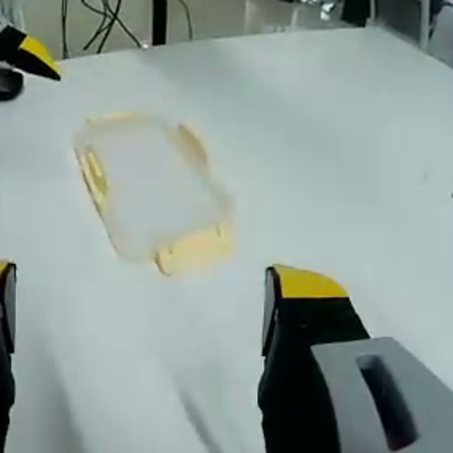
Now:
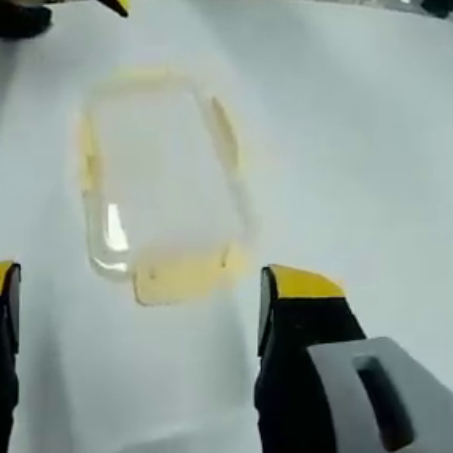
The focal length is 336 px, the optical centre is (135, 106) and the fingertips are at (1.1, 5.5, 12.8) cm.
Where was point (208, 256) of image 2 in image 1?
[208, 231]
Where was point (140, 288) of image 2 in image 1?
[163, 263]
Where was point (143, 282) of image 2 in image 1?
[165, 257]
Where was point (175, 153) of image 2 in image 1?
[158, 167]
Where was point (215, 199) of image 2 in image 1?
[198, 194]
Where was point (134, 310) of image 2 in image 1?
[159, 279]
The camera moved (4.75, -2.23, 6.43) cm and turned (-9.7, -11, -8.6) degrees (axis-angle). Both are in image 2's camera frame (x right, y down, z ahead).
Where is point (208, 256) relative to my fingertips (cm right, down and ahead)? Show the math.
Same point in image 1: (208, 231)
Lens distortion: noticeable, but triangulation still works here
Corrected for the turn = (208, 231) rotated by (9.7, 11, 8.6) degrees = (258, 189)
Disparity in y = 189 − 256 = -67 px
Pixels from centre = 189 − 106 = 83 px
Depth = (focal length × move down − pixels from centre × move ahead) ÷ disparity = (336 × (-2.23) − 83 × 6.43) ÷ (-67) = (-749.28 − 533.69) ÷ (-67) = -1282.97 ÷ (-67) = 19.1 cm
Right of the camera ≈ 4.6 cm
Down from the camera ≈ 9.4 cm
Offset = (right, down, depth) − fingertips = (4.6, 9.4, 19.1) − (1.1, 5.5, 12.8) = (3.5, 3.9, 6.3) cm
Between the fingers? no
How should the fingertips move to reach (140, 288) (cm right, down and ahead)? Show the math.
Same point in image 1: (163, 263)
Lens distortion: noticeable, but triangulation still works here
Corrected for the turn = (163, 263) rotated by (9.7, 11, 8.6) degrees = (207, 209)
Disparity in y = 209 − 288 = -79 px
Pixels from centre = 209 − 106 = 103 px
Depth = (focal length × move down − pixels from centre × move ahead) ÷ disparity = (336 × (-2.23) − 103 × 6.43) ÷ (-79) = (-749.28 − 662.29) ÷ (-79) = -1411.57 ÷ (-79) = 17.9 cm
Right of the camera ≈ 0.3 cm
Down from the camera ≈ 10.9 cm
Offset = (right, down, depth) − fingertips = (0.3, 10.9, 17.9) − (1.1, 5.5, 12.8) = (-0.8, 5.4, 5.1) cm
Between the fingers? no
